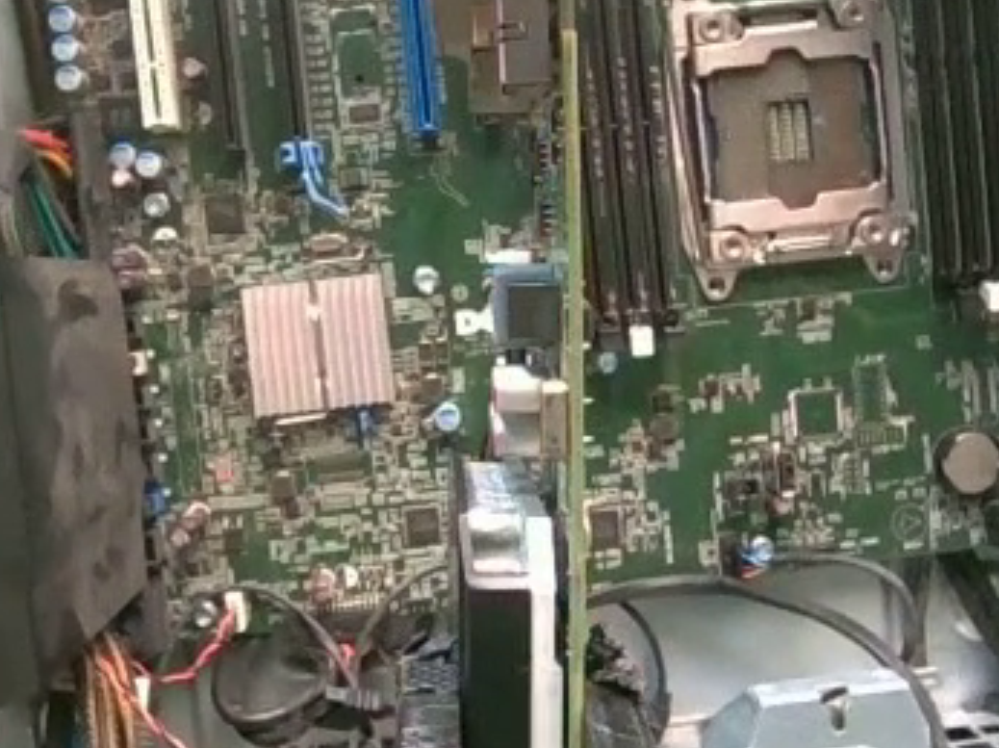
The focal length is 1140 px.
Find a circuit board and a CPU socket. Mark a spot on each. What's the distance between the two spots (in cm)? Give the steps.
Circuit board: pixel (827, 376), depth ≈ 37.2 cm
CPU socket: pixel (789, 131), depth ≈ 36.4 cm
Gap in the image plane ≈ 8.0 cm
Depth gap = 37.2 - 36.4 = 0.8 cm
Total distance = sqrt(gap in the image plane^2 + depth gap^2) = sqrt(8.0^2 + 0.8^2) = 8.0 cm
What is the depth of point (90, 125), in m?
0.346
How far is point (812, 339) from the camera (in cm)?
37.1
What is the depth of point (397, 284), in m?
0.364
